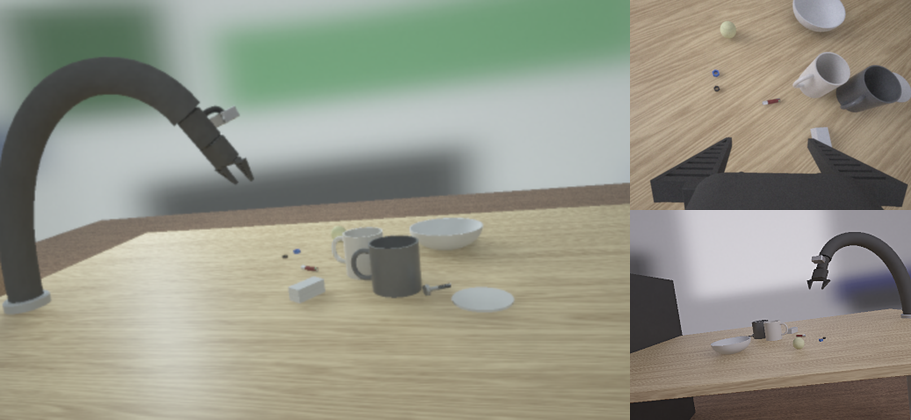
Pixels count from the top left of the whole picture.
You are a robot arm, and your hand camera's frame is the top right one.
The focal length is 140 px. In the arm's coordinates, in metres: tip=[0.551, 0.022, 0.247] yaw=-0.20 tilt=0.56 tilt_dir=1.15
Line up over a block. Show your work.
Block: at (821, 135)
Where the gripper would land: (749, 144)
Error right in the image ~ 0.160 m
Error up in the image ~ 0.021 m
Image right, in the arm's axes = (cos(yaw), sin(yaw)) = (cos(-0.20), sin(-0.20)) = (0.980, -0.199)
Image up, in the arm's axes = (-sin(yaw), cos(yaw)) = (0.199, 0.980)
Move = error right * image right + error up * image up = 0.160 * (0.980, -0.199) + 0.021 * (0.199, 0.980) = (0.161, -0.011) m
New position = tip + move = (0.551, 0.022) + (0.161, -0.011) = (0.712, 0.011) m
Length of the move = sqrt(0.161**2 + (-0.011)**2) = 0.161 m
Already lined up (within 0.02 m)? 0.161 >= 0.02, so no
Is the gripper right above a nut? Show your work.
Nut: at (716, 87)
Where the gripper would land: (749, 144)
Error right in the image ~ -0.083 m
Error up in the image ~ 0.130 m
Image right, in the arm's axes = (cos(yaw), sin(yaw)) = (cos(-0.20), sin(-0.20)) = (0.980, -0.199)
Image up, in the arm's axes = (-sin(yaw), cos(yaw)) = (0.199, 0.980)
Move = error right * image right + error up * image up = -0.083 * (0.980, -0.199) + 0.130 * (0.199, 0.980) = (-0.055, 0.144) m
New position = tip + move = (0.551, 0.022) + (-0.055, 0.144) = (0.496, 0.166) m
Length of the move = sqrt((-0.055)**2 + 0.144**2) = 0.154 m
Lined up (within 0.02 m)? 0.154 >= 0.02, so no
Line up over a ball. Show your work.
Ball: at (728, 30)
Where the gripper would land: (749, 144)
Error right in the image ~ -0.066 m
Error up in the image ~ 0.276 m
Image right, in the arm's axes = (cos(yaw), sin(yaw)) = (cos(-0.20), sin(-0.20)) = (0.980, -0.199)
Image up, in the arm's axes = (-sin(yaw), cos(yaw)) = (0.199, 0.980)
Move = error right * image right + error up * image up = -0.066 * (0.980, -0.199) + 0.276 * (0.199, 0.980) = (-0.010, 0.284) m
New position = tip + move = (0.551, 0.022) + (-0.010, 0.284) = (0.541, 0.306) m
Length of the move = sqrt((-0.010)**2 + 0.284**2) = 0.284 m
Already lined up (within 0.02 m)? 0.284 >= 0.02, so no
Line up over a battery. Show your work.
Battery: at (771, 101)
Where the gripper would land: (749, 144)
Error right in the image ~ 0.050 m
Error up in the image ~ 0.098 m
Image right, in the arm's axes = (cos(yaw), sin(yaw)) = (cos(-0.20), sin(-0.20)) = (0.980, -0.199)
Image up, in the arm's axes = (-sin(yaw), cos(yaw)) = (0.199, 0.980)
Move = error right * image right + error up * image up = 0.050 * (0.980, -0.199) + 0.098 * (0.199, 0.980) = (0.069, 0.086) m
New position = tip + move = (0.551, 0.022) + (0.069, 0.086) = (0.620, 0.108) m
Length of the move = sqrt(0.069**2 + 0.086**2) = 0.110 m
Already lined up (within 0.02 m)? 0.110 >= 0.02, so no
